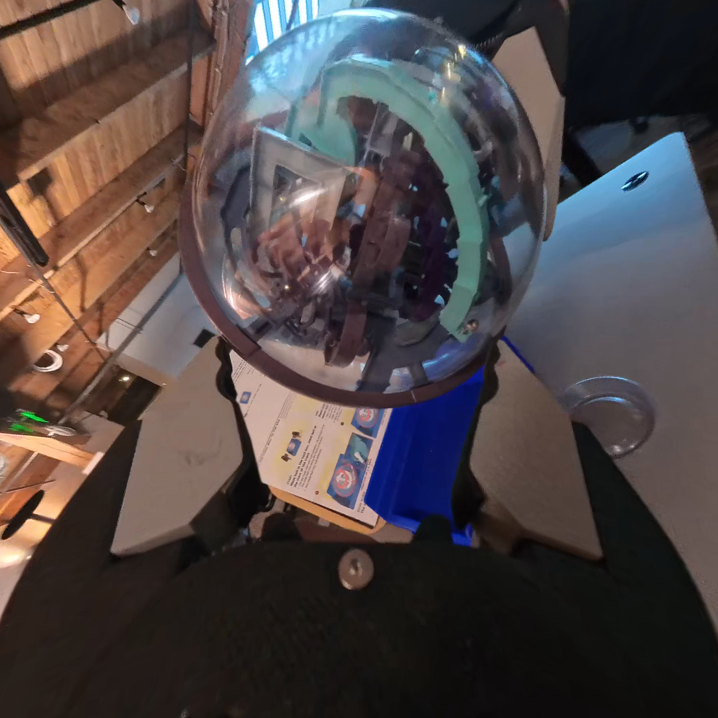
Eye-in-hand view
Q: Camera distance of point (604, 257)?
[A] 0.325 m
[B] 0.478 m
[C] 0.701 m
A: B
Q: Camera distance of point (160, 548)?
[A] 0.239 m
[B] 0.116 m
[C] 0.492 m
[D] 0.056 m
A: D
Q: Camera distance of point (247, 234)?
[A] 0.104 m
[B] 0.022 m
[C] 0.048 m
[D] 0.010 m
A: A
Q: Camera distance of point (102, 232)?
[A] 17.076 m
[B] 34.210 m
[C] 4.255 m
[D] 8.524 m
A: C
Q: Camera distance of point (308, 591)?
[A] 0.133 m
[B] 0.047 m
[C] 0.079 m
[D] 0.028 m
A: B
